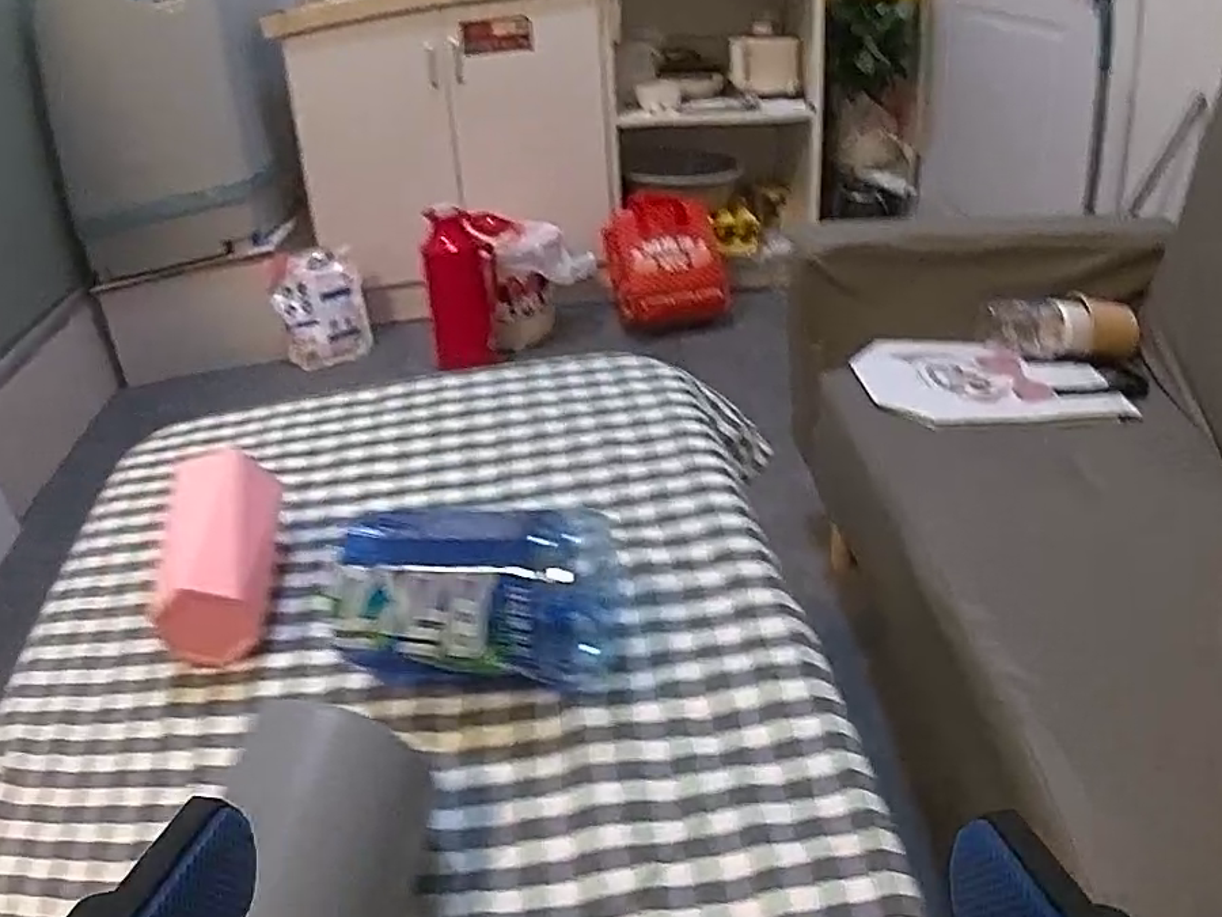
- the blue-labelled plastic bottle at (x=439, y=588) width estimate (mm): 66
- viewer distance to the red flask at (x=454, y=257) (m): 1.492
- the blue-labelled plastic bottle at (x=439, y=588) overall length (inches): 4.5
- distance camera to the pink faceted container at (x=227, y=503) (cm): 36.9
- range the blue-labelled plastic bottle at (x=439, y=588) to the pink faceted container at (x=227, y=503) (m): 0.135
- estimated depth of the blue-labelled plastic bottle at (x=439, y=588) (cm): 31.3
